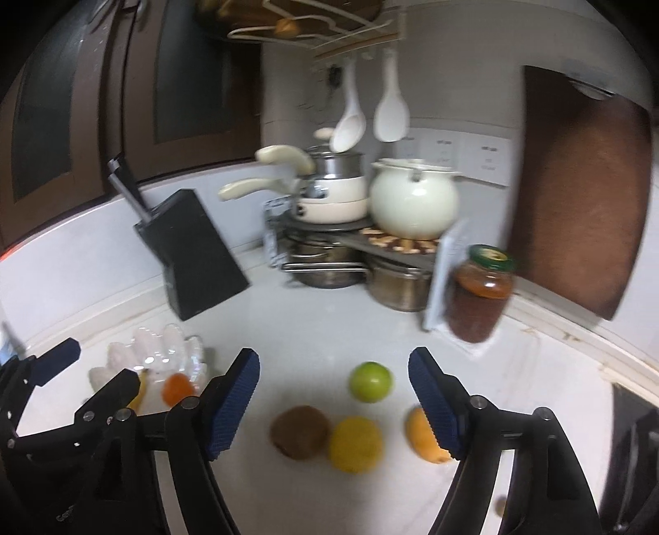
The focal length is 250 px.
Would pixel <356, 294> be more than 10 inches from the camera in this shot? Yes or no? yes
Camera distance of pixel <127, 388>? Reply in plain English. Roughly 3.8 inches.
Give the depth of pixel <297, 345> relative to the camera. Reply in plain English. Around 15.2 inches.
